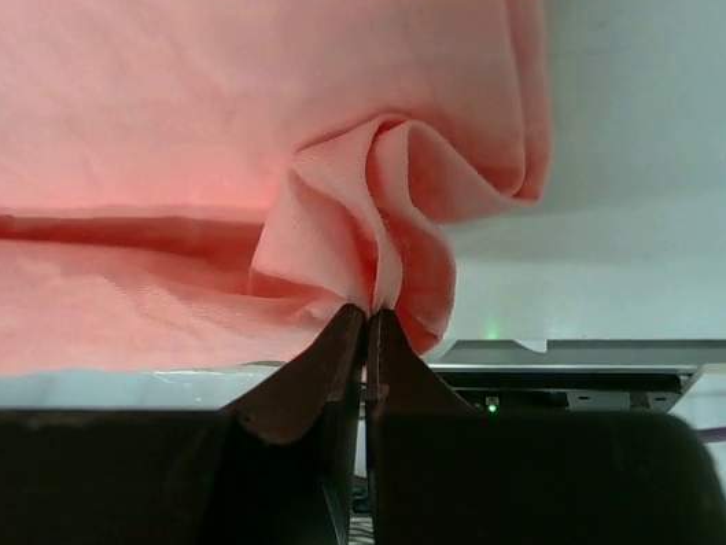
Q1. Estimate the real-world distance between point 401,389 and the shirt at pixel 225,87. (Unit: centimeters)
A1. 8 centimeters

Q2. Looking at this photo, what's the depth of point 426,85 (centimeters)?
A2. 12 centimeters

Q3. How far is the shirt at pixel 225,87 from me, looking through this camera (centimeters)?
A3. 12 centimeters

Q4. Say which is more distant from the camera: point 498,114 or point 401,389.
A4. point 498,114

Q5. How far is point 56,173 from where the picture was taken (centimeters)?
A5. 16 centimeters

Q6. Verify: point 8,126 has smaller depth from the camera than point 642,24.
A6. no

